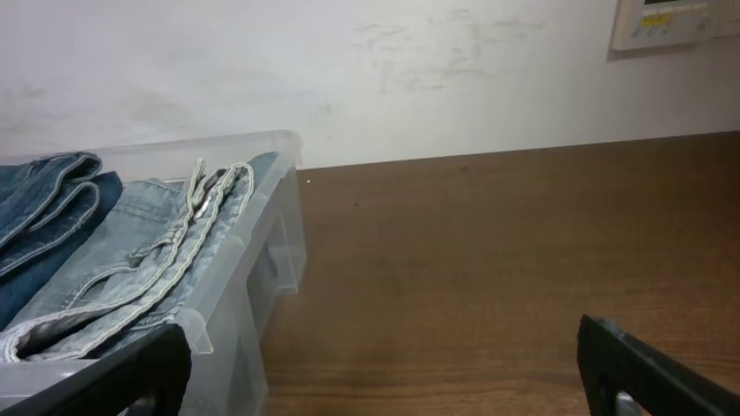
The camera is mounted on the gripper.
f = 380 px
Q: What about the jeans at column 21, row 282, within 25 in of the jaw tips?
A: yep
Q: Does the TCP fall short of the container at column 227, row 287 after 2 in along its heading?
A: yep
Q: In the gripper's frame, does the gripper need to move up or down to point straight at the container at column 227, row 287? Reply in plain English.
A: In the gripper's own frame, pointing straight at the container at column 227, row 287 requires the gripper to move down.
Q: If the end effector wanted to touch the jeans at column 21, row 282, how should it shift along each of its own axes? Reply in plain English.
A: Measured from the fingertips in the gripper's own frame, the jeans at column 21, row 282 lie 9.9 in left, 3.6 in down and 5.8 in forward.
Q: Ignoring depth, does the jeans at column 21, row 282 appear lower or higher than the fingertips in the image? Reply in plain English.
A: In the image, the jeans at column 21, row 282 appears higher than the fingertips.
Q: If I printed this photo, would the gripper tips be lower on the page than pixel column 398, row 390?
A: Nope.
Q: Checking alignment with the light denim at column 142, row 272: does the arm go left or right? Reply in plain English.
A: Hmm, left.
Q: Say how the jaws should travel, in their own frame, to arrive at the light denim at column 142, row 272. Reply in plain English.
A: The gripper should go 5.5 in left, 2.5 in down and 4.8 in forward.
